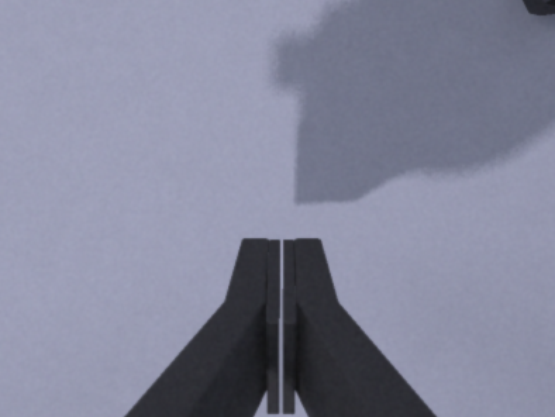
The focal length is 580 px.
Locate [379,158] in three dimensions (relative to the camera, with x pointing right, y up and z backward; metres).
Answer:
(0.030, 0.015, -0.172)

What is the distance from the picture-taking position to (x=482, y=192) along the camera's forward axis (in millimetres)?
179

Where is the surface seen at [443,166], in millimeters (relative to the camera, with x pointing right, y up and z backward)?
(50, 12, -174)

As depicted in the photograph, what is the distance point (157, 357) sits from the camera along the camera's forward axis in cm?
19.5

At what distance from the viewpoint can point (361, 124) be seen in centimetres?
16.7

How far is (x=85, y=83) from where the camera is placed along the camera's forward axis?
6.19 inches

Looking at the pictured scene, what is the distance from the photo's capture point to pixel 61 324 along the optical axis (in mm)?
188

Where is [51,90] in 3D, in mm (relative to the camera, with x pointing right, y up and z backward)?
(-61, 32, -157)

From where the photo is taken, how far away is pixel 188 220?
17.6 centimetres

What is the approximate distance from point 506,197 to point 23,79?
0.145m

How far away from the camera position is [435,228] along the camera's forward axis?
0.599 feet

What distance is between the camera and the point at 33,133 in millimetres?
162

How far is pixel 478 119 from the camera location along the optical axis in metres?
0.169
